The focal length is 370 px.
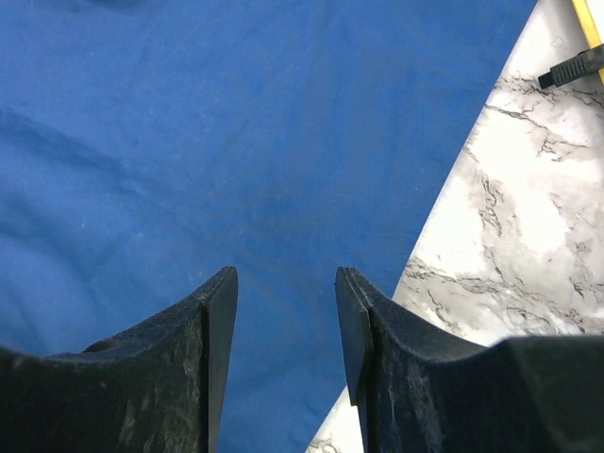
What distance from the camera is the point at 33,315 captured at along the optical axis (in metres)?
0.28

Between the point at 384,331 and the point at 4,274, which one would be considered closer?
the point at 384,331

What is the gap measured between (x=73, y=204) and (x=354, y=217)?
206 mm

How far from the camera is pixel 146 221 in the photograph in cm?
26.8

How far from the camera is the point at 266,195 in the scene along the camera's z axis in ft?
0.86

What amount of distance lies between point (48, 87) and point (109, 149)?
0.224ft

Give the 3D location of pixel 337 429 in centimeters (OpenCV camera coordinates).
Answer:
(2.5, 14.8, 27.1)

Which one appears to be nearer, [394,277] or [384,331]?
[384,331]

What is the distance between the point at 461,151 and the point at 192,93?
0.19 m

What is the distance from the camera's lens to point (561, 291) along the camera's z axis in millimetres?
250

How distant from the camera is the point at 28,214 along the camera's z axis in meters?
0.28

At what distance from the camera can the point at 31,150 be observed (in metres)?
0.28

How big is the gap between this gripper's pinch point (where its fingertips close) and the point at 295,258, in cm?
11.1

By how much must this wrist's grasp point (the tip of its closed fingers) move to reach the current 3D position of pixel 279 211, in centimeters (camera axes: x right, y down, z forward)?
(-1.0, -3.0, 11.1)

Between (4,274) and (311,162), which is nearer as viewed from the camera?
(311,162)

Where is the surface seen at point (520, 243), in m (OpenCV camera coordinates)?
(0.148, 0.010, 0.252)

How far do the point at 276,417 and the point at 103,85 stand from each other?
274 mm

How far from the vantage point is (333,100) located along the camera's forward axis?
25.5 cm

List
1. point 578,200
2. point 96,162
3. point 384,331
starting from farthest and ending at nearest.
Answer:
point 96,162 → point 578,200 → point 384,331

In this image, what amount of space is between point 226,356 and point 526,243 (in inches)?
8.70

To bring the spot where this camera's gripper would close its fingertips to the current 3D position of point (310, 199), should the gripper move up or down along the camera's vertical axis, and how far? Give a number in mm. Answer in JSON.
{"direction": "up", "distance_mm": 38}

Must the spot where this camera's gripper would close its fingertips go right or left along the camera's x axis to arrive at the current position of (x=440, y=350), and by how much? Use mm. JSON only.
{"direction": "right", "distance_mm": 31}

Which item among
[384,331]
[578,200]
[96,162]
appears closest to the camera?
[384,331]

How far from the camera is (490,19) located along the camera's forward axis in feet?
0.80

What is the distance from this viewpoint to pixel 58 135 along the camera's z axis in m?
0.28

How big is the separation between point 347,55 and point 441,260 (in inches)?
6.12

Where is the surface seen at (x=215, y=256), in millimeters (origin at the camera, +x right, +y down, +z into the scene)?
(-63, 20, 266)
